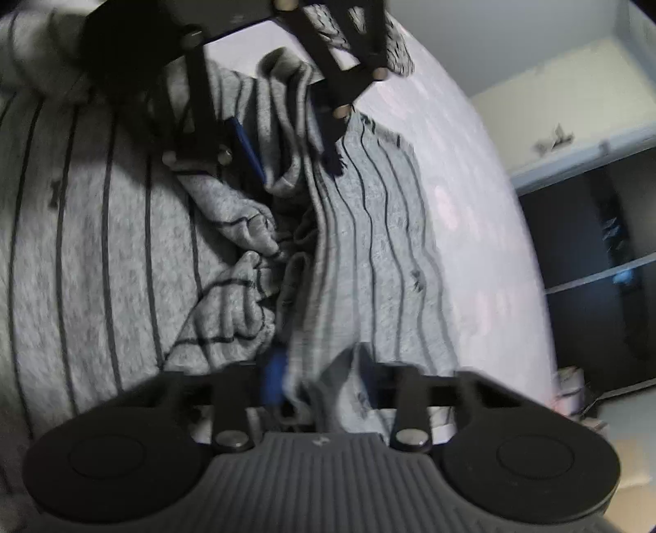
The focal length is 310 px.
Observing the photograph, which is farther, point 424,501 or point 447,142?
point 447,142

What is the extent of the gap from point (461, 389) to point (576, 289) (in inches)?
87.60

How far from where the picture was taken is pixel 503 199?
0.850 m

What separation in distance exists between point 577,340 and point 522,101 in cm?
182.6

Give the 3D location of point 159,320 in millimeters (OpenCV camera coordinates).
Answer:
(-88, 22, 138)

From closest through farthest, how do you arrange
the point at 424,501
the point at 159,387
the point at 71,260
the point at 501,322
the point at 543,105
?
the point at 424,501 < the point at 159,387 < the point at 71,260 < the point at 501,322 < the point at 543,105

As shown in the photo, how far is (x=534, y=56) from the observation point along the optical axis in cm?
146.5

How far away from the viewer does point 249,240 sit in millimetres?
163

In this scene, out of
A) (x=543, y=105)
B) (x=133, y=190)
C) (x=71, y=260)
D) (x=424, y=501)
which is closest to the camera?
(x=424, y=501)

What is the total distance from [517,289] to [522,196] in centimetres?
164.2

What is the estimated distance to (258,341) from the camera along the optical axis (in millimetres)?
144

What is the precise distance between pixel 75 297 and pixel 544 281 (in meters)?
2.315

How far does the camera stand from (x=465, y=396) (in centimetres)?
7.2

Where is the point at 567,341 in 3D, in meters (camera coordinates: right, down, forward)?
(1.622, 0.441, 1.595)

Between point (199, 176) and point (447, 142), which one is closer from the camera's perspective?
point (199, 176)

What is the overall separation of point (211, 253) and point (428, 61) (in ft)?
3.330

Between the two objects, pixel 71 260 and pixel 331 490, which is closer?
pixel 331 490

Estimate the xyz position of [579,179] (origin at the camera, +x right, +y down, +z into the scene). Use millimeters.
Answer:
(1758, -689, 1532)

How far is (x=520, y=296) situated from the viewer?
2.299 feet

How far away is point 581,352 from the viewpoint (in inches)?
59.32

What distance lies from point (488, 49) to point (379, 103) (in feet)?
6.793

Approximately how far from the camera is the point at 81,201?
0.376 ft

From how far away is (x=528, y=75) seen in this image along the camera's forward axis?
64.75 inches
